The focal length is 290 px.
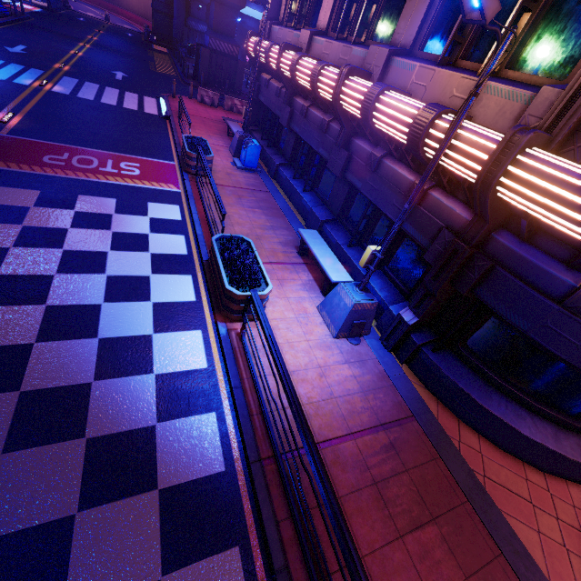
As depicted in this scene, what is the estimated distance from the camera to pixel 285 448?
15.3 ft

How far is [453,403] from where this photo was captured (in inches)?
243

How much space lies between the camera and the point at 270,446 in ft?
15.2

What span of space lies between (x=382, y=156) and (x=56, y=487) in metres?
8.84

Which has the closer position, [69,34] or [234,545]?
[234,545]

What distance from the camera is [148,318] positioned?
6003 mm

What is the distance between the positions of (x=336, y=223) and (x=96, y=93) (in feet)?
54.2

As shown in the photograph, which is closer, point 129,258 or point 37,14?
point 129,258

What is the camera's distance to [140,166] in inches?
436

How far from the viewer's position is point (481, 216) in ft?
16.9

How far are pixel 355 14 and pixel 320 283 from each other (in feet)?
28.3

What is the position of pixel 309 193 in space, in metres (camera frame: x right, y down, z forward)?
(0.75, -3.87, 11.55)

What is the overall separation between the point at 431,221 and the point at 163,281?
6228 millimetres

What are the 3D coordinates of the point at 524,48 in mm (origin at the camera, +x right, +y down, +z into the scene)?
(4249, -4402, 5292)

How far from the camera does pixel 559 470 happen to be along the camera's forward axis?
5.66m

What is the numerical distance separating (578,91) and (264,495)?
23.0ft

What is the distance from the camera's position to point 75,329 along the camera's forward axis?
17.5 feet

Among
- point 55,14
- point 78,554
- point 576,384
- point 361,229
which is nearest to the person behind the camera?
point 78,554

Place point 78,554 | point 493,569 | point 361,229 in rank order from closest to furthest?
point 78,554 < point 493,569 < point 361,229

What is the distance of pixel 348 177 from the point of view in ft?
28.7

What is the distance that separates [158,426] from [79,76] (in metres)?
22.9

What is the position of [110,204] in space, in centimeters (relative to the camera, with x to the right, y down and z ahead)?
(-537, -258, 866)

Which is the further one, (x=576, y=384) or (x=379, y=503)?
(x=576, y=384)
